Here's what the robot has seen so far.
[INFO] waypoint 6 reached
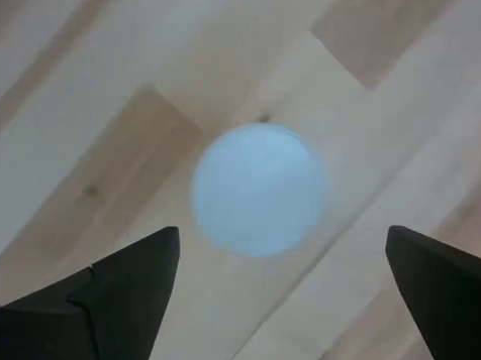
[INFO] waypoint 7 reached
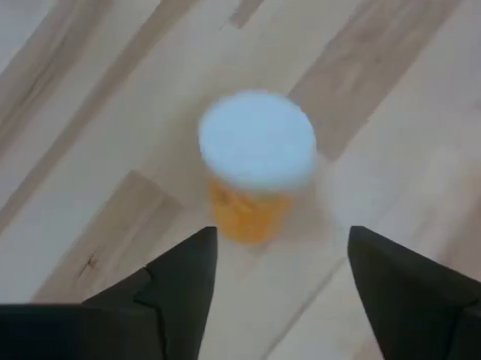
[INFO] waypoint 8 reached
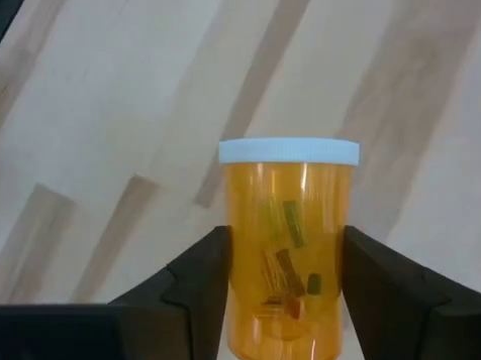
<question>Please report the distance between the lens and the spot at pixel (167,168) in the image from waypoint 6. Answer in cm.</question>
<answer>16.7 cm.</answer>
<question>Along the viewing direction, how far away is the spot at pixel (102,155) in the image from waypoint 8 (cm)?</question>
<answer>Roughly 17.1 cm.</answer>
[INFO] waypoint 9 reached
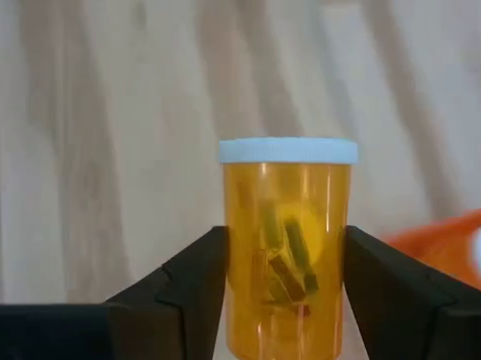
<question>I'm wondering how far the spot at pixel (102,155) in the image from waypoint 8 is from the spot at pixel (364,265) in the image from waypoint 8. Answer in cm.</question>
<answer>roughly 14.0 cm</answer>
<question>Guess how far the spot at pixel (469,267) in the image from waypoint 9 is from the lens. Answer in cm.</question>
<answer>20.9 cm, roughly.</answer>
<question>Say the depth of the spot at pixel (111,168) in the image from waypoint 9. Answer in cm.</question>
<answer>Around 27.4 cm.</answer>
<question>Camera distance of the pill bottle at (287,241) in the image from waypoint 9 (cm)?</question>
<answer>It's 8.8 cm away.</answer>
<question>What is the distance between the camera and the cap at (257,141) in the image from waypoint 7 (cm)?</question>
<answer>Estimated at 12.4 cm.</answer>
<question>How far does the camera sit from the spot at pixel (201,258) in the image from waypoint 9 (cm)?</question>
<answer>Close to 7.9 cm.</answer>
